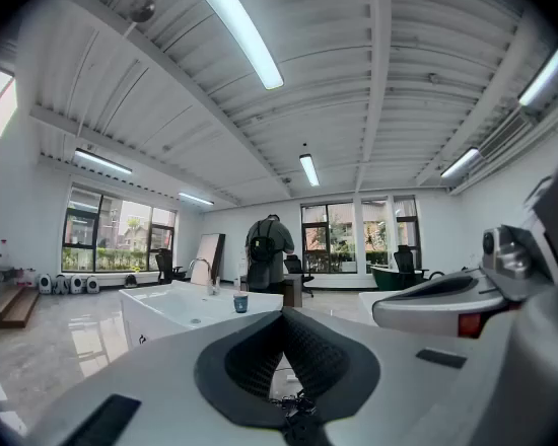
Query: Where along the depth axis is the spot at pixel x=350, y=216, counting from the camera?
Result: ~3928 mm
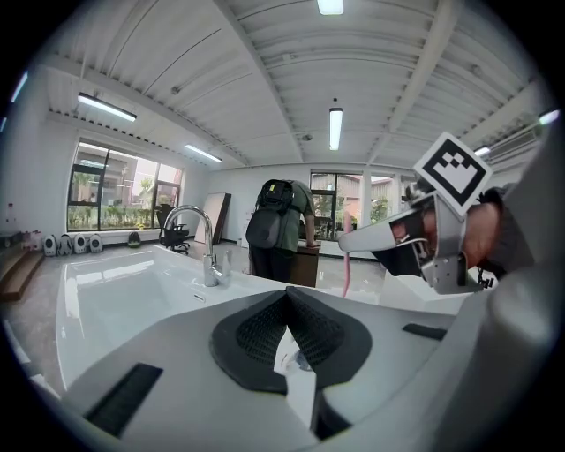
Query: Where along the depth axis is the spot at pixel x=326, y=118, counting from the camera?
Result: ~1807 mm
